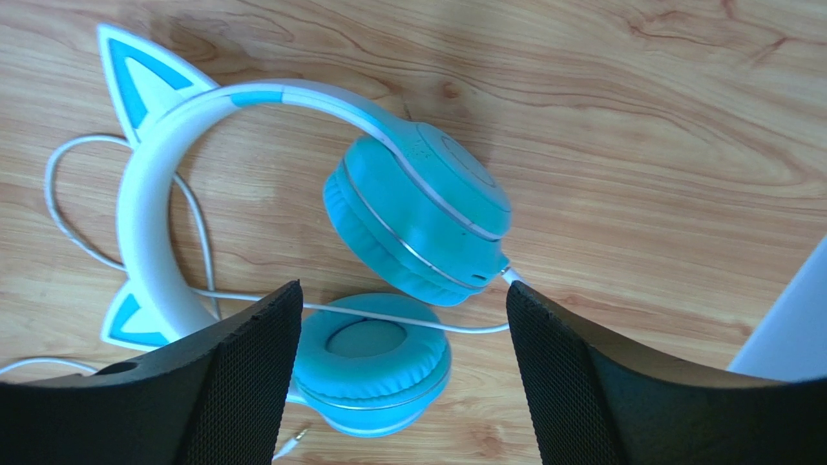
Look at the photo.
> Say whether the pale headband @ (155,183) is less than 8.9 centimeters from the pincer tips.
no
